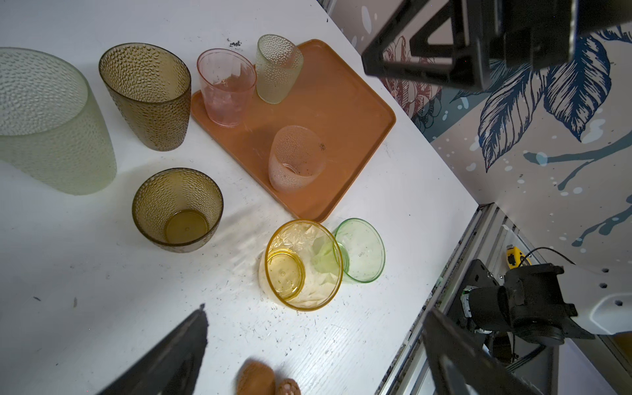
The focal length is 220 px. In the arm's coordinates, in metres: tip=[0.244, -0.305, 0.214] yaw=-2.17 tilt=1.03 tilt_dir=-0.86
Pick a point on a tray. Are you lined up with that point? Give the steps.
Tray: at (341, 113)
Spot straight below the gripper: (242, 324)
Gap right in the picture ~ 0.149 m
Gap up in the picture ~ 0.367 m
Picture right, in the arm's axes = (cos(yaw), sin(yaw)) = (cos(-2.17), sin(-2.17)) = (-0.564, -0.826)
Picture up, in the arm's axes = (-sin(yaw), cos(yaw)) = (0.826, -0.564)
Move = gap right * picture right + gap up * picture up = 0.149 * (-0.564, -0.826) + 0.367 * (0.826, -0.564) = (0.219, -0.330) m
Target = tip + move = (0.244, -0.305) + (0.219, -0.330) = (0.463, -0.635) m
Distance to move = sqrt(0.219**2 + (-0.330)**2) = 0.396 m
Lined up (within 0.02 m)? 0.396 >= 0.02, so no
